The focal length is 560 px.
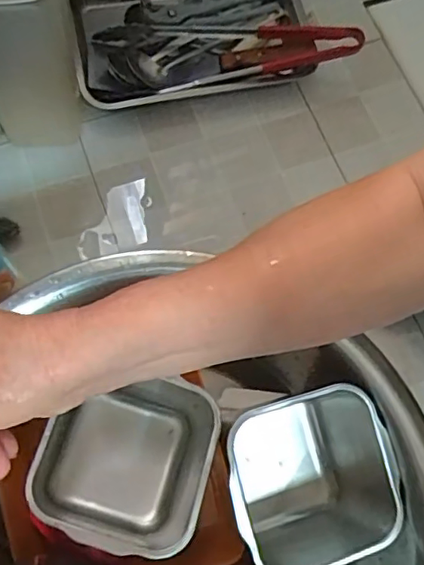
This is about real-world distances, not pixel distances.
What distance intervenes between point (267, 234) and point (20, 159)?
0.498 metres

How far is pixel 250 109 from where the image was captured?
0.730 metres

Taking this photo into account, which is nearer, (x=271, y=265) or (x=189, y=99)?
(x=271, y=265)

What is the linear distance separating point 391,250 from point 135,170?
0.460 m

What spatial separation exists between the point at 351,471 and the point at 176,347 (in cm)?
37.3

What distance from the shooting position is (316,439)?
1.924ft

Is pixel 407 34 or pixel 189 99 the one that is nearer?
pixel 189 99

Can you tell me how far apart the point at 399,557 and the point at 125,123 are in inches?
22.18

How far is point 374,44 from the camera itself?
79.5cm

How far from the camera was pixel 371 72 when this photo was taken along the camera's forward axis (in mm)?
779

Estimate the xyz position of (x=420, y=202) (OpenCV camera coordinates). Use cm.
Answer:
(11.2, -4.3, 30.8)

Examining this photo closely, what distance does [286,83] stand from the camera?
0.725 meters

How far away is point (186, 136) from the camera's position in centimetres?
72.7

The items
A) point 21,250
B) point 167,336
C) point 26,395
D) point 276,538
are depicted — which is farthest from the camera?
point 21,250

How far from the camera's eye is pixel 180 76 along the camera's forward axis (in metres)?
0.737

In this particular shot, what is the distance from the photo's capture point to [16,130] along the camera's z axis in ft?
2.261

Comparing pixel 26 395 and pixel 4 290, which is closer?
pixel 26 395

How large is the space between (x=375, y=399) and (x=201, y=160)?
378 mm

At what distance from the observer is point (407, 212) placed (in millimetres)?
308

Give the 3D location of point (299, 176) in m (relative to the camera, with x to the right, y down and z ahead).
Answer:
(0.114, -0.139, 0.734)

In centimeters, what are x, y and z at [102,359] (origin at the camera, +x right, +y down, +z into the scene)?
(-5.3, 3.7, 26.9)

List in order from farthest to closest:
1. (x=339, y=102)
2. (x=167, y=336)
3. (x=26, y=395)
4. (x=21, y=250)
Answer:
1. (x=339, y=102)
2. (x=21, y=250)
3. (x=167, y=336)
4. (x=26, y=395)
